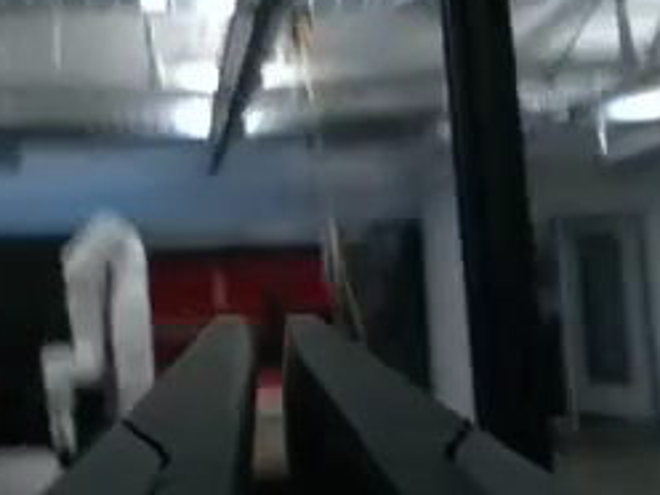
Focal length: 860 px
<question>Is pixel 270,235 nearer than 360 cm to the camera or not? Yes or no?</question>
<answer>no</answer>
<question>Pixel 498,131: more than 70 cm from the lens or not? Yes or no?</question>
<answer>no</answer>
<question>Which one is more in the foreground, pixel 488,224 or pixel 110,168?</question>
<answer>pixel 488,224</answer>
